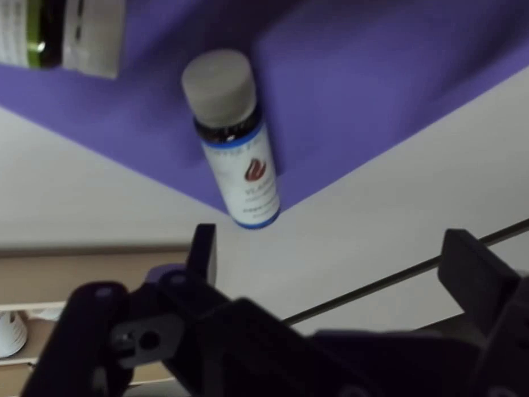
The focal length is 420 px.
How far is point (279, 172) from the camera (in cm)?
20.0
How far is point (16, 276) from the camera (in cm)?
21.4
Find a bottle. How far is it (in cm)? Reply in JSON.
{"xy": [218, 85], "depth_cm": 13.3}
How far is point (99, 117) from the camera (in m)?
0.156
